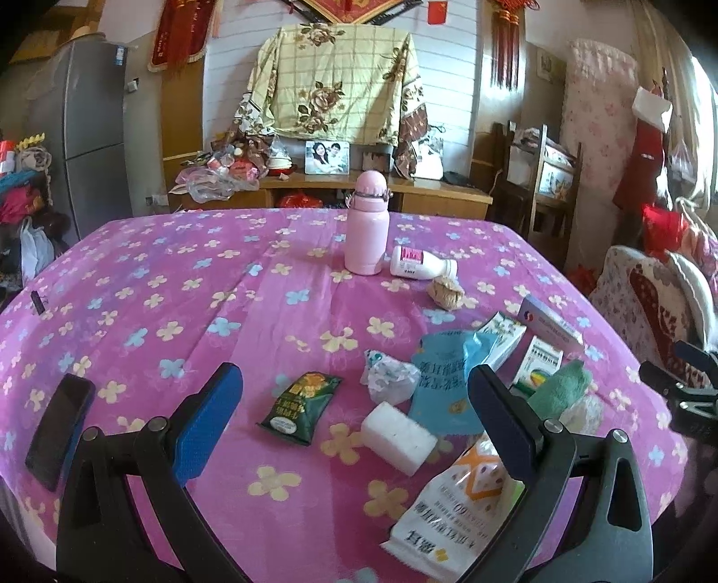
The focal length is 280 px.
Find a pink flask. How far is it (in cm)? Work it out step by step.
Pixel: (366, 224)
Edge pixels: (363, 275), (372, 170)
Apparent span = sqrt((372 - 363)**2 + (275 - 170)**2) = 105 px
True span ~ 17.0 cm
Distance = focal length * true span / apparent span = 280 * 17.0 / 105 = 45.3 cm
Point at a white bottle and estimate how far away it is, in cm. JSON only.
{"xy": [422, 263], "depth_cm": 43.4}
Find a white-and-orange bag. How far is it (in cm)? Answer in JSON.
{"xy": [457, 506], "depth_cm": 14.9}
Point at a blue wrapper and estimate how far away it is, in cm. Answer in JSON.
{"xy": [442, 381], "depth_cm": 24.5}
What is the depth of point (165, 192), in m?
1.524
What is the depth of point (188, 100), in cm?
119.9
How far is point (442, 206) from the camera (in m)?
1.424
